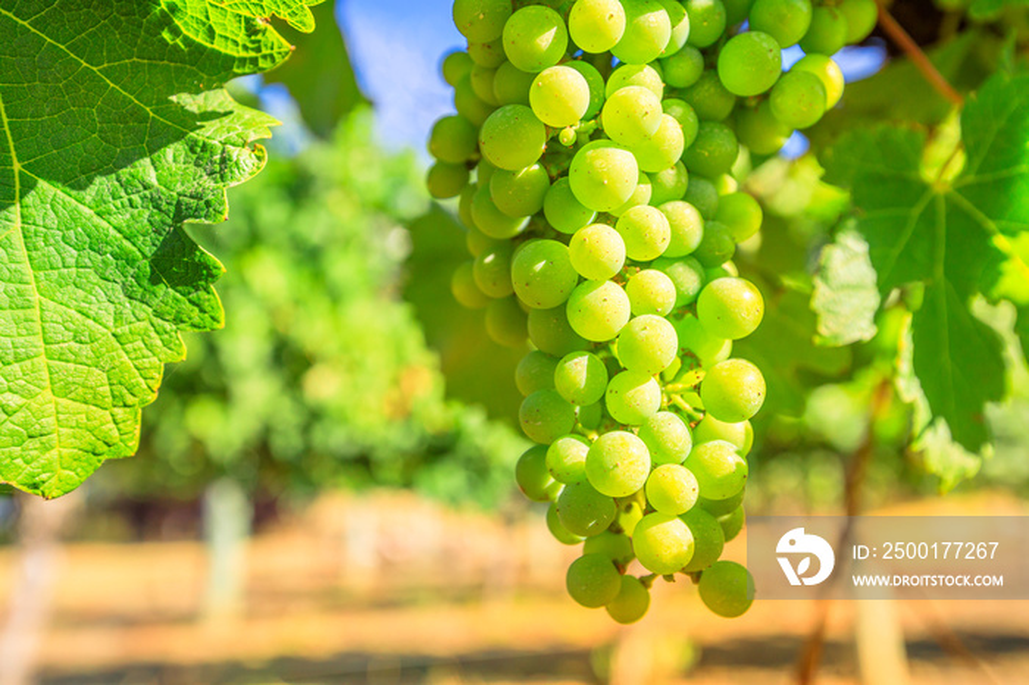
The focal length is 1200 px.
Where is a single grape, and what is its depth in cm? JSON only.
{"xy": [732, 390], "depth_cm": 27.8}
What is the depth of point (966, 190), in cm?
38.0
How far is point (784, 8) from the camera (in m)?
0.313
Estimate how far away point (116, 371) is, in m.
0.287
